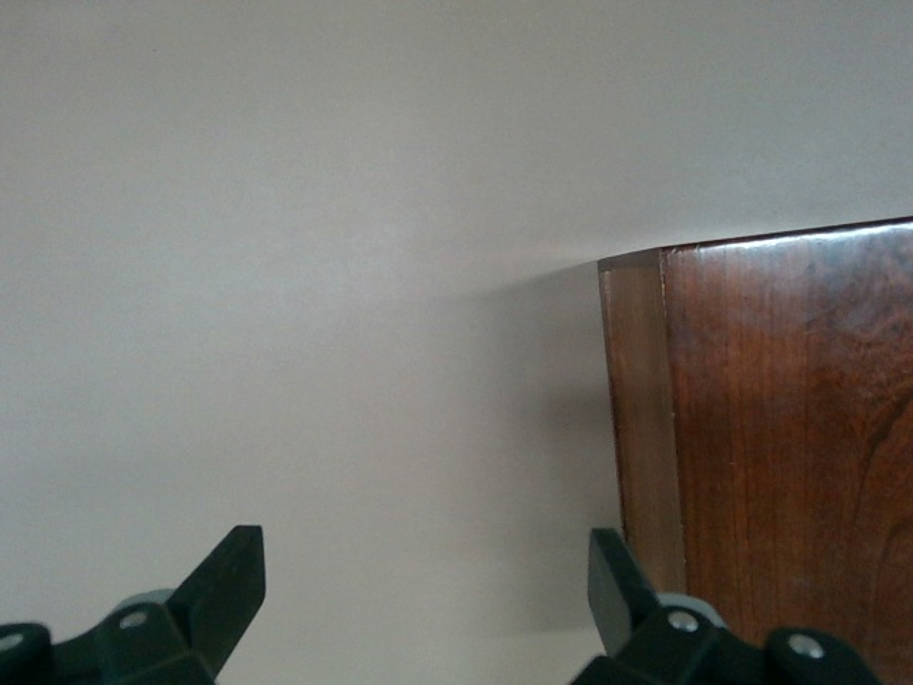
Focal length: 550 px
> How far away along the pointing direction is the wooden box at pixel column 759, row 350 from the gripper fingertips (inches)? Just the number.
8.2
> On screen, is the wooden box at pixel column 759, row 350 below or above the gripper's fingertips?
above
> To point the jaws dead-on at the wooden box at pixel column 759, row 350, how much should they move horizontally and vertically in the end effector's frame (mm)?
210 right; 43 up
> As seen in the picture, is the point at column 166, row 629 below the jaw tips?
yes
